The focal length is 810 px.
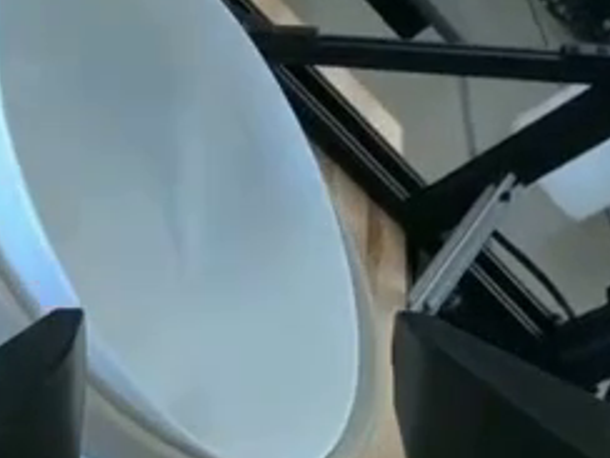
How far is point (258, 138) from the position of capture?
0.25m

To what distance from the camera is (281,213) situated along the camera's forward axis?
25.6 cm

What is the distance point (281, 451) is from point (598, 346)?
0.70 meters

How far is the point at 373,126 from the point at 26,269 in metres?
0.69

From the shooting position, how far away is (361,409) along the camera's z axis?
21.9cm

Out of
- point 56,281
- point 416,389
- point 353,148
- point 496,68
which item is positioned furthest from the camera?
point 353,148

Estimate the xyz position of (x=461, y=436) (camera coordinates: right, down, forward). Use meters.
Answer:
(0.016, 0.022, 0.089)

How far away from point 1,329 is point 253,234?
113 millimetres

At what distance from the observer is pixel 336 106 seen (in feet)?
2.46

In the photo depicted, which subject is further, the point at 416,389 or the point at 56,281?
the point at 56,281

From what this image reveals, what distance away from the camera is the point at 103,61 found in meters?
0.21

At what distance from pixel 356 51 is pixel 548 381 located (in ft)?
1.98

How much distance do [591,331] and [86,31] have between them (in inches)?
28.91

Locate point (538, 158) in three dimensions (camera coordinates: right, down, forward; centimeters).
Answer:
(18.8, -5.8, 70.4)

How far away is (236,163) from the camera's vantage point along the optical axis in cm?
25.1

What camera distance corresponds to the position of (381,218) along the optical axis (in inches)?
29.09

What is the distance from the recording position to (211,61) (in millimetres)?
243

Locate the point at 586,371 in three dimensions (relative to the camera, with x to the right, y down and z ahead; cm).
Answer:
(26.8, 13.8, 84.7)

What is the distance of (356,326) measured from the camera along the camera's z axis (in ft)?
0.79

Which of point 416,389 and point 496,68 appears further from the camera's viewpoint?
point 496,68

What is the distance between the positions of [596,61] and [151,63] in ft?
1.66

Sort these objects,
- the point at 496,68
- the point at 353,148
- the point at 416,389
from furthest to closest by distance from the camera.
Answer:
the point at 353,148 > the point at 496,68 > the point at 416,389

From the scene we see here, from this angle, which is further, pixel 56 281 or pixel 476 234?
pixel 476 234
